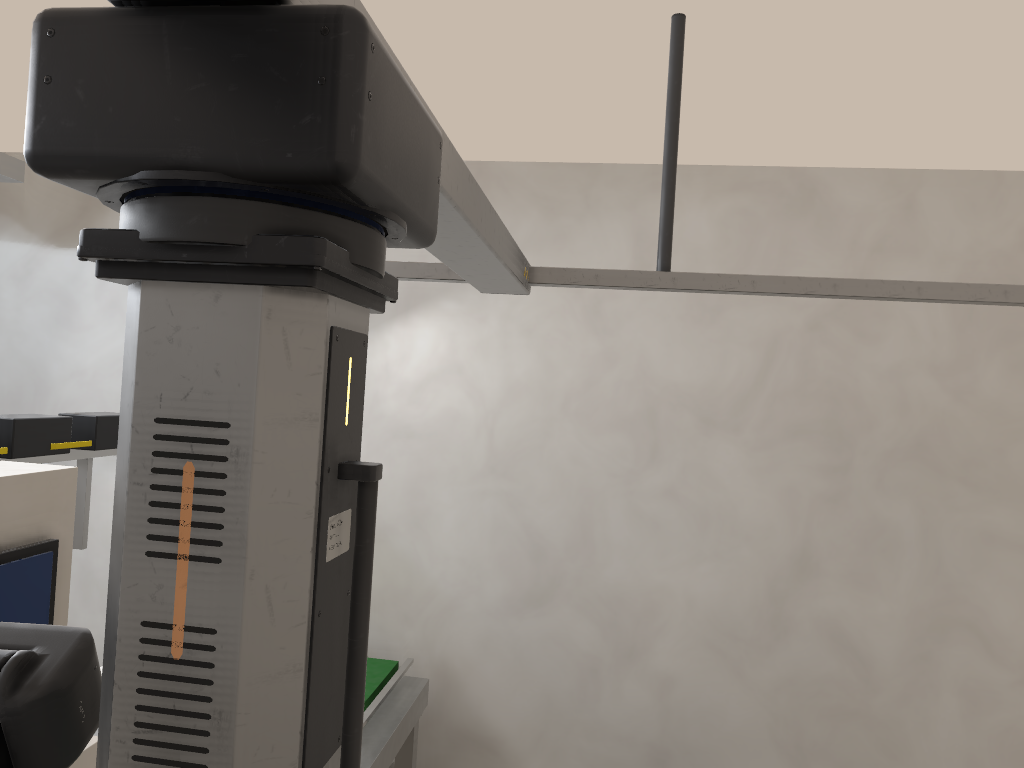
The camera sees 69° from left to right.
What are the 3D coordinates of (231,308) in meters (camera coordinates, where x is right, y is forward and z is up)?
(-0.183, 0.487, 0.049)

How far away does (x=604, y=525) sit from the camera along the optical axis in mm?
3564

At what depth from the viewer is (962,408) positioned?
3354mm

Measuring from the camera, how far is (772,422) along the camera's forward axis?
11.374ft

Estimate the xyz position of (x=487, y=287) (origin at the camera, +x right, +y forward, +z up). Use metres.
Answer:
(-0.055, 1.662, 0.215)

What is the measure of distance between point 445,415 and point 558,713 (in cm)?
153.0

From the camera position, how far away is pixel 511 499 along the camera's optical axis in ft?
11.905

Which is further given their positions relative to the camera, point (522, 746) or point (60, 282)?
point (60, 282)

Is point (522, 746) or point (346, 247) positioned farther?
point (522, 746)

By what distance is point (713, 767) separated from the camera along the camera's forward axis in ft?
11.397

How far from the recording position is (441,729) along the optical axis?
365.5 cm

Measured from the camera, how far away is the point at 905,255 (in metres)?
3.400

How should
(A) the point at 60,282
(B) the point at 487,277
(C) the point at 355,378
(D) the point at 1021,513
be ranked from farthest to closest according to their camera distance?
(A) the point at 60,282
(D) the point at 1021,513
(B) the point at 487,277
(C) the point at 355,378

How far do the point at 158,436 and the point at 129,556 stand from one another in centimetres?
8.2

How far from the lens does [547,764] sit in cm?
358.0

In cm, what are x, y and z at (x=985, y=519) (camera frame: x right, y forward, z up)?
(211.4, 333.2, -60.5)

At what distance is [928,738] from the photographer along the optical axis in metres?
3.348

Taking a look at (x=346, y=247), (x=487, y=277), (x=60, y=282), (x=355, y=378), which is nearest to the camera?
(x=346, y=247)

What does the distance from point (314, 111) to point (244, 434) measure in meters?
0.207

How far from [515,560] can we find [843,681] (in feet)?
5.218

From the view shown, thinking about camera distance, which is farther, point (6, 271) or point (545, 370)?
point (6, 271)

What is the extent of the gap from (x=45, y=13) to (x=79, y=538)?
3.044m

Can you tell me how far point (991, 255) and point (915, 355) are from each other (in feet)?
1.811
